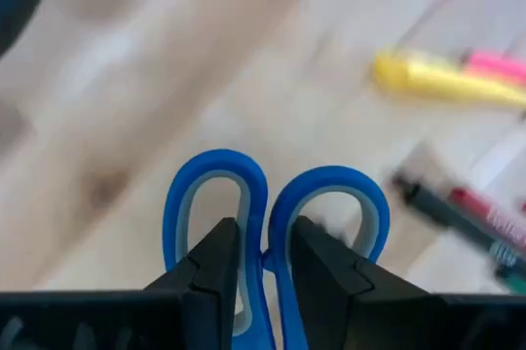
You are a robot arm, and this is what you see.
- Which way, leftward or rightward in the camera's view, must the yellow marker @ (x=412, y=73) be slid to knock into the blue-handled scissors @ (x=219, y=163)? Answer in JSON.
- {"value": "leftward"}
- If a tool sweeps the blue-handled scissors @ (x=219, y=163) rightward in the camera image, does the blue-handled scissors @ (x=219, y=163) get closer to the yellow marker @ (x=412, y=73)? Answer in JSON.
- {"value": "yes"}
